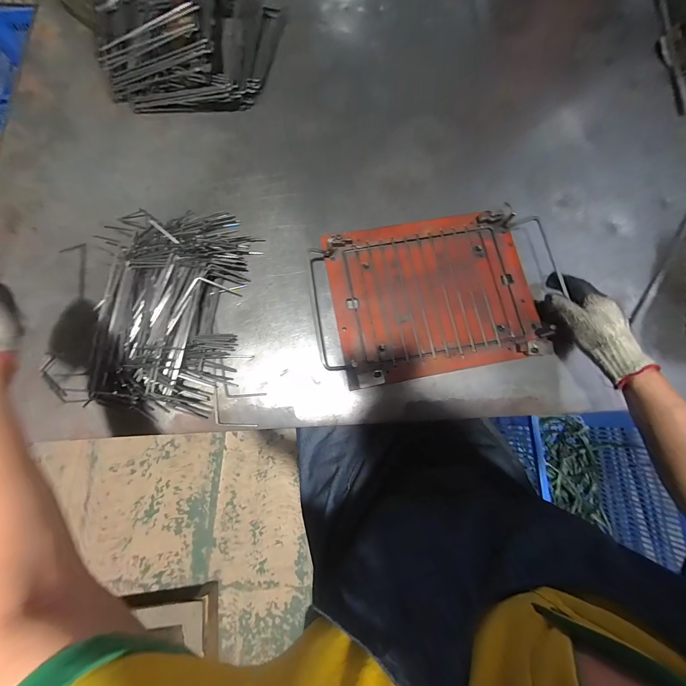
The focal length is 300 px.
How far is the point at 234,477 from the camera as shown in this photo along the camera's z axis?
1.06 metres

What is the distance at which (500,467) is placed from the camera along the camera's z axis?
0.50m

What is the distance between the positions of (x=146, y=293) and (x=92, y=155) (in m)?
0.31

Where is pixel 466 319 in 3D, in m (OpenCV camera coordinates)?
(0.188, -0.035, 0.461)

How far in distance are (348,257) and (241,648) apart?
1.23 m

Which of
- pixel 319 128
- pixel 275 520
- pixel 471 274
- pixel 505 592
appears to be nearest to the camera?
pixel 505 592

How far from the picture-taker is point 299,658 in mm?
191

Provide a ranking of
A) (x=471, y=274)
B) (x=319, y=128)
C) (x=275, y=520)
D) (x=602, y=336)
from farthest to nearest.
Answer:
(x=275, y=520)
(x=319, y=128)
(x=471, y=274)
(x=602, y=336)

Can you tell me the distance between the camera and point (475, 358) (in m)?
0.45

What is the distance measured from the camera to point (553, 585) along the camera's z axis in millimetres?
217

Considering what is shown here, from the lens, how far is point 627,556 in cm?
25.7

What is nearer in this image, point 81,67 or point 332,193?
point 332,193

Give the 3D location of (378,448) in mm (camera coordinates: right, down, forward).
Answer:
(59, 175, 502)

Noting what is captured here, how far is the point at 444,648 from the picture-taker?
0.18 metres

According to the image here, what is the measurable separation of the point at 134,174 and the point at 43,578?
1.834ft

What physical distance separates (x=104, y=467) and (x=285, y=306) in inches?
41.85

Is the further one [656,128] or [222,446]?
[222,446]

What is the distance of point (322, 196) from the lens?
492 millimetres

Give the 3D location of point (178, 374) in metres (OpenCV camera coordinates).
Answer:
(-0.226, 0.043, 0.415)

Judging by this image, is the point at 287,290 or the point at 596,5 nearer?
the point at 287,290

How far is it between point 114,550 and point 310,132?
4.373ft

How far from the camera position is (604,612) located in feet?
0.65

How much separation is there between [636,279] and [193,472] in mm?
1284
